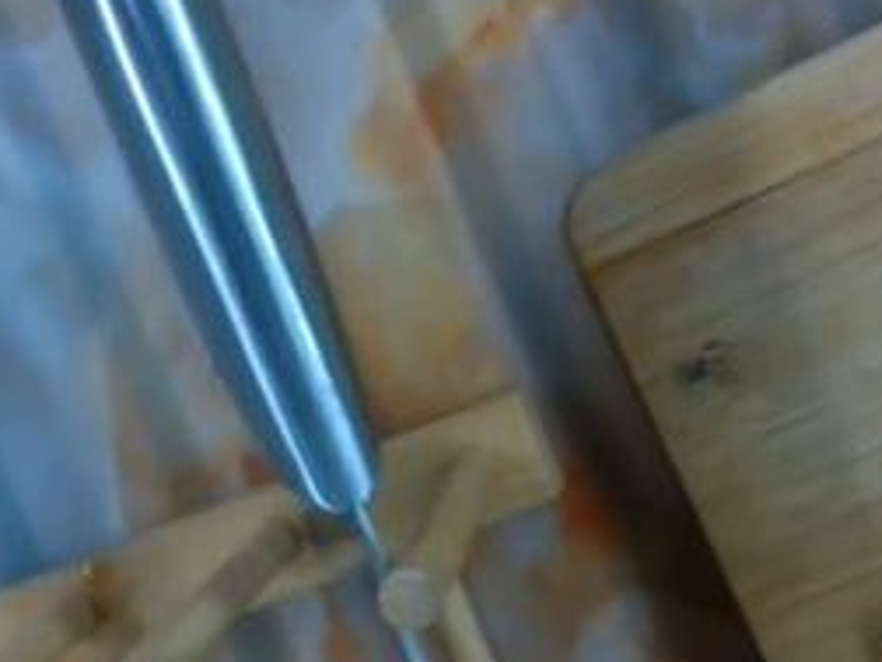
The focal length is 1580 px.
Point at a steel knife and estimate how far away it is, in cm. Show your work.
Position in the image: (190, 148)
Edges: (142, 189), (274, 134)
Size in the image = √((274 - 142)² + (189 - 134)²) = 143 px
Real size ≈ 2.1 cm
Depth = focal length · real size / size in the image = 1580 · 2.1 / 143 = 23.2 cm
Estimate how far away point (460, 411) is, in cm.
32.2
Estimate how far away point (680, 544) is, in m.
0.32
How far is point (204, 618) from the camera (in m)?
0.26
